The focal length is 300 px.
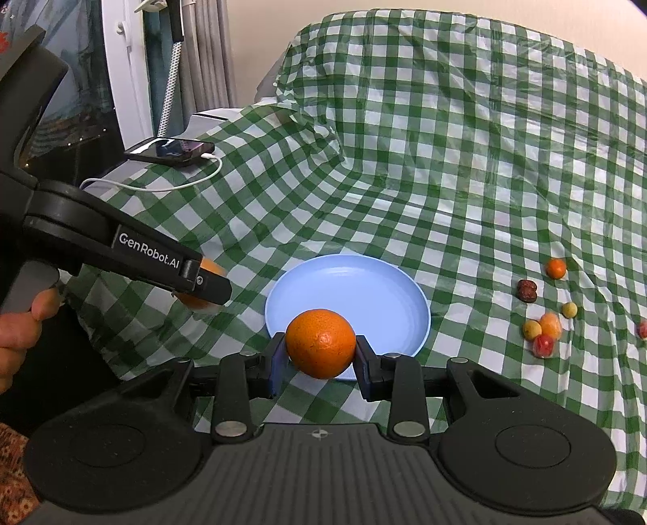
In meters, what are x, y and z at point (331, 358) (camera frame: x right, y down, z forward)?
(0.004, 0.037, 0.122)

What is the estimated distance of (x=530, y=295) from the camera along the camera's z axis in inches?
14.46

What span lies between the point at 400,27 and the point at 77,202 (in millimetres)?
713

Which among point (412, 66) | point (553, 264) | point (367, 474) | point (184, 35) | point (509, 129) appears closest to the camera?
point (367, 474)

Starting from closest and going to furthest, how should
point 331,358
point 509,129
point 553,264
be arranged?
point 331,358 → point 553,264 → point 509,129

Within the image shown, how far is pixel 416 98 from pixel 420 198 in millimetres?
224

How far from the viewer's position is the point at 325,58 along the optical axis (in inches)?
22.83

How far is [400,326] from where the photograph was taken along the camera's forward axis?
353 millimetres

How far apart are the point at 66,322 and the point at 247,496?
380 millimetres

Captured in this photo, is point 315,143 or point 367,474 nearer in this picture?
point 367,474

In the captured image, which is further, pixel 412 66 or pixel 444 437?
pixel 412 66

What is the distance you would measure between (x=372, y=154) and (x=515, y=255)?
0.367 m

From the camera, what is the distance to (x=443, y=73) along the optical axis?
1.637ft

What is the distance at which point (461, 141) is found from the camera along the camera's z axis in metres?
0.544

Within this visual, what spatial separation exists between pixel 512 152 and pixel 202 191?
1.920 ft

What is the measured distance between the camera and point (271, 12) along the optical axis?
716mm

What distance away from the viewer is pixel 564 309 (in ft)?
1.136

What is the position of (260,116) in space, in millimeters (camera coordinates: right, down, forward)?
(-120, -299, 527)

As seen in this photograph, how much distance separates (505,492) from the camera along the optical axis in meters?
0.033

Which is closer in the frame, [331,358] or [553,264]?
[331,358]

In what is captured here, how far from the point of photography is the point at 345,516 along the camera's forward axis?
1.37 inches

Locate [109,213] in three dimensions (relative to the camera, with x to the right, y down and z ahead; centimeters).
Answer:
(-8.0, -2.1, 9.2)

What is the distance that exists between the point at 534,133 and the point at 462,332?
0.464m
